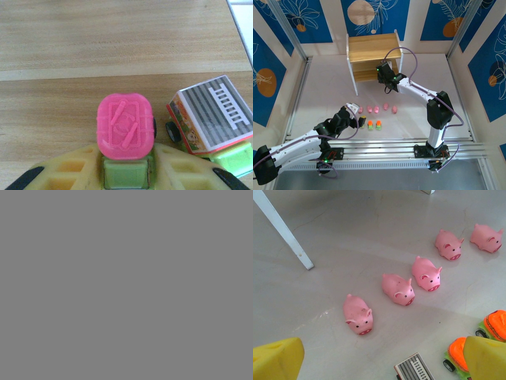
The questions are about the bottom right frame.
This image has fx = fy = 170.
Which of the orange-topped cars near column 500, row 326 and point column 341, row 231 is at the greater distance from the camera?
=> point column 341, row 231
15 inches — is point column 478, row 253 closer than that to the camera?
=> yes
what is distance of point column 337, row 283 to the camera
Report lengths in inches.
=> about 9.6 inches
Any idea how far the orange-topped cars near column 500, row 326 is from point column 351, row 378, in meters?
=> about 0.165 meters
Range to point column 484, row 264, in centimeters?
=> about 24.5 centimeters
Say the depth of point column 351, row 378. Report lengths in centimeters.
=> about 18.1 centimeters
